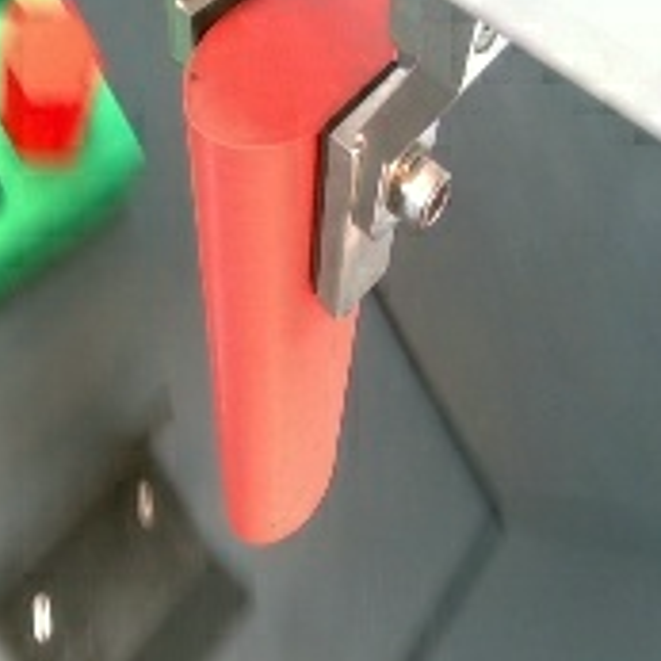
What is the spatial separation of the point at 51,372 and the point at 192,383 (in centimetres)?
9.3

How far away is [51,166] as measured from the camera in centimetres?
33.3

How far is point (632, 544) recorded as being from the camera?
1.603 feet

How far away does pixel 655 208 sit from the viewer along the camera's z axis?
447 mm

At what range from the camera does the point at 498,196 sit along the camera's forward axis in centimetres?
46.5

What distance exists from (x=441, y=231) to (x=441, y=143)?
5.0 cm

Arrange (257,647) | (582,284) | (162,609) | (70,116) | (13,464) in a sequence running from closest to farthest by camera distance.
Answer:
1. (70,116)
2. (13,464)
3. (162,609)
4. (257,647)
5. (582,284)

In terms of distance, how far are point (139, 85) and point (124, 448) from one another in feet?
0.665

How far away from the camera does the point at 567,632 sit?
0.449 metres

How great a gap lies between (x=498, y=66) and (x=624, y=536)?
0.946ft

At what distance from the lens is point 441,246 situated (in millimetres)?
478

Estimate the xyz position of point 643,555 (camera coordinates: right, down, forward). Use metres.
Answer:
(0.236, 0.129, 0.483)

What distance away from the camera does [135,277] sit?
1.302ft

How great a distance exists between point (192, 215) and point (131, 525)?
171mm

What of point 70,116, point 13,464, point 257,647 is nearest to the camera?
point 70,116

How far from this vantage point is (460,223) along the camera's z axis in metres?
0.473

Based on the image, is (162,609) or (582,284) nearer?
(162,609)

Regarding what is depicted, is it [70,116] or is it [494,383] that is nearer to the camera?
[70,116]

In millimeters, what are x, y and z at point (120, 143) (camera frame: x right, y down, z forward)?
(-131, -88, 358)

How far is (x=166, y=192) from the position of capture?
0.421m

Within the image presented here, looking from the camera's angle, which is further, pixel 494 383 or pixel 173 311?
pixel 494 383

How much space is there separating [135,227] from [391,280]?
0.204 meters

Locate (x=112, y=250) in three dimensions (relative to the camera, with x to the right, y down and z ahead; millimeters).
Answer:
(-149, -41, 392)
